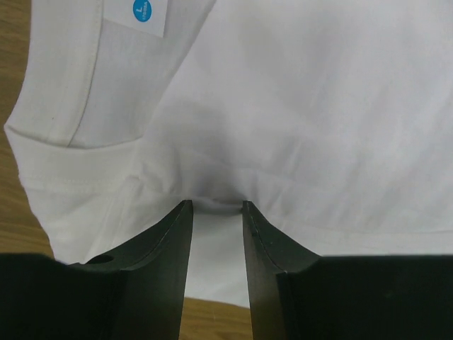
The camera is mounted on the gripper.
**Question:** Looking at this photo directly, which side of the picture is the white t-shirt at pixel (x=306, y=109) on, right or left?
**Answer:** right

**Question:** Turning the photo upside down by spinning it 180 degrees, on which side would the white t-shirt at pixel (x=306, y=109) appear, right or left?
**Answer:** left

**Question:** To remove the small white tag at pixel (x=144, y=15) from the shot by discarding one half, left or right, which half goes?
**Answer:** left

